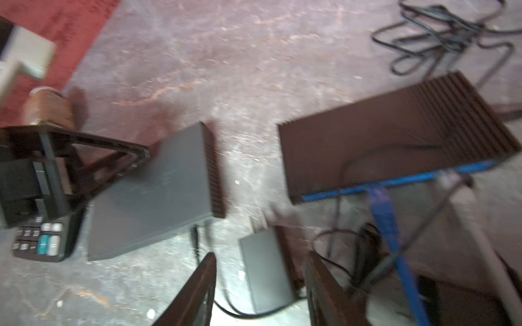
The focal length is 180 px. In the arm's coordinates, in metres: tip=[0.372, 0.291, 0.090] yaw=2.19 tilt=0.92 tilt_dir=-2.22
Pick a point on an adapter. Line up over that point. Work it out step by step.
Adapter: pixel (265, 271)
Where the gripper would land: (280, 255)
Gap right in the picture ~ -0.012 m
Gap up in the picture ~ -0.010 m
Picture right, in the arm's axes = (cos(yaw), sin(yaw)) = (cos(2.19), sin(2.19)) = (-0.580, 0.814)
Picture up, in the arm's axes = (-sin(yaw), cos(yaw)) = (-0.814, -0.580)
Move = gap right * picture right + gap up * picture up = -0.012 * (-0.580, 0.814) + (-0.010) * (-0.814, -0.580) = (0.015, -0.004) m
Target = tip + move = (0.372, 0.291) + (0.015, -0.004) = (0.387, 0.287) m
Length of the move = sqrt(0.015**2 + (-0.004)**2) = 0.016 m
Lined up to begin with (within 0.02 m)? 0.016 < 0.02, so yes
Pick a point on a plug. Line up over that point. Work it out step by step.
Plug: pixel (194, 240)
Where the gripper would land: (280, 255)
Gap right in the picture ~ -0.084 m
Gap up in the picture ~ 0.011 m
Picture right, in the arm's axes = (cos(yaw), sin(yaw)) = (cos(2.19), sin(2.19)) = (-0.580, 0.814)
Picture up, in the arm's axes = (-sin(yaw), cos(yaw)) = (-0.814, -0.580)
Move = gap right * picture right + gap up * picture up = -0.084 * (-0.580, 0.814) + 0.011 * (-0.814, -0.580) = (0.040, -0.075) m
Target = tip + move = (0.372, 0.291) + (0.040, -0.075) = (0.412, 0.216) m
Length of the move = sqrt(0.040**2 + (-0.075)**2) = 0.085 m
Lined up to begin with (within 0.02 m)? 0.085 >= 0.02, so no
